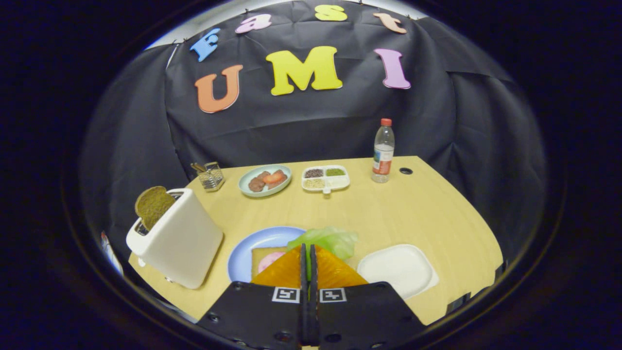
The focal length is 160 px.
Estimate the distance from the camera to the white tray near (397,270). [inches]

8.4

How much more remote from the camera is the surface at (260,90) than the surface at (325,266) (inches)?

20.7

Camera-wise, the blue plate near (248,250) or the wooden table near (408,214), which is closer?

blue plate

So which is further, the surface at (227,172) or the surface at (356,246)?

surface at (227,172)

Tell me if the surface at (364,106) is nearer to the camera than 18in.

No.

